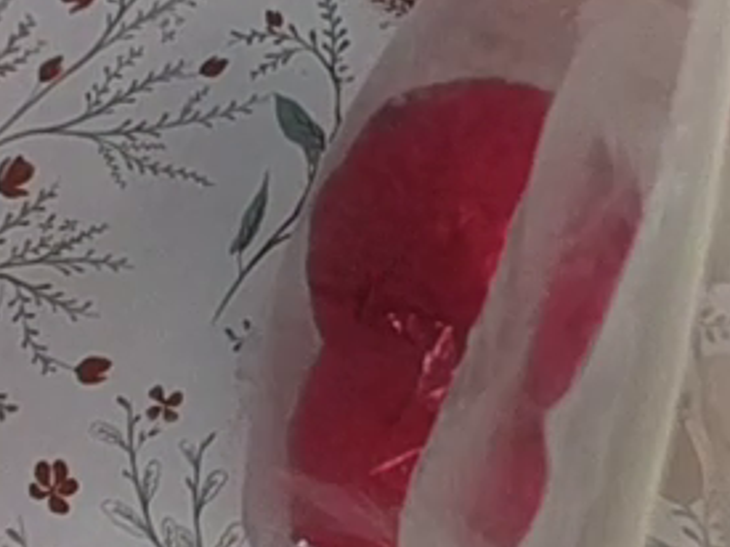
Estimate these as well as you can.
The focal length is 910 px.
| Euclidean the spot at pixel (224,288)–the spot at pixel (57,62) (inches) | 4.2 |
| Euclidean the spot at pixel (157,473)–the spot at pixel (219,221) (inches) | 3.3 |
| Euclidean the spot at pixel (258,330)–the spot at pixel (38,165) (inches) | 3.9 |
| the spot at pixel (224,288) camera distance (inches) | 11.4 |
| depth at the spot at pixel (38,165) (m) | 0.302 |
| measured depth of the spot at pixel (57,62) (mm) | 312 |
